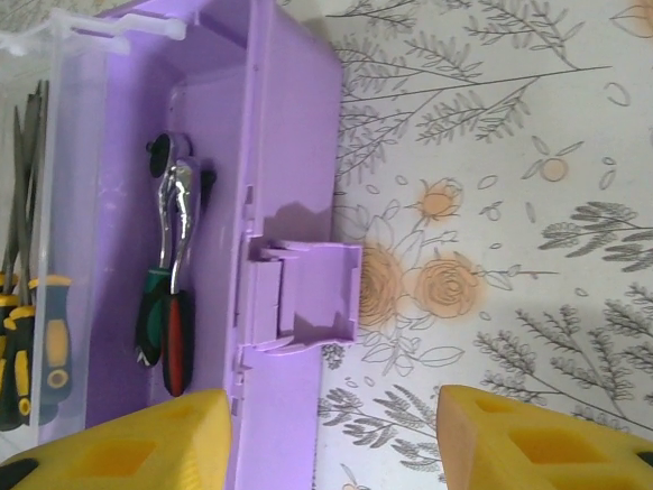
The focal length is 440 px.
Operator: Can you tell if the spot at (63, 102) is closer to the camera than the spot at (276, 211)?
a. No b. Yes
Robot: a.
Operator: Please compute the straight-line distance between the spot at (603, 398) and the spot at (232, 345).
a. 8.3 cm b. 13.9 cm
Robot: b.
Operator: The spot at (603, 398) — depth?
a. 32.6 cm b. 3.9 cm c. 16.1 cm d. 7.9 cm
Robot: c.
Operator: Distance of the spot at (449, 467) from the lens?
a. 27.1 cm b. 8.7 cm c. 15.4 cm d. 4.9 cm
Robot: b.
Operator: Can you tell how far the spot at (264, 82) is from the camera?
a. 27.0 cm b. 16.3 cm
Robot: b.
